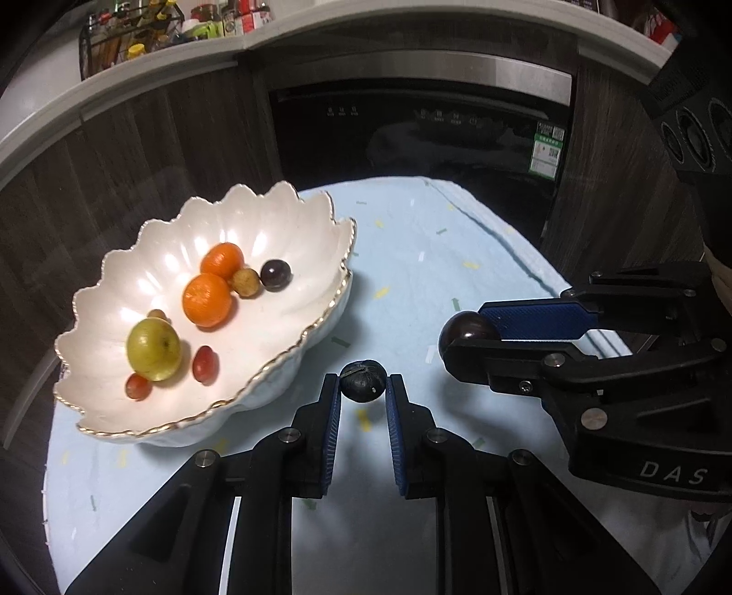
From the viewpoint of this photo, the point at <545, 276> is 23 centimetres away.
From the viewpoint of this photo, the point at <272, 160> is 60 centimetres away.
From the viewpoint of this photo, the point at <190, 296> is 19 centimetres away.
From the viewpoint of this photo, the point at <126, 294> is 22 centimetres away.
From the viewpoint of this photo, the point at <210, 408> is 11 centimetres away.
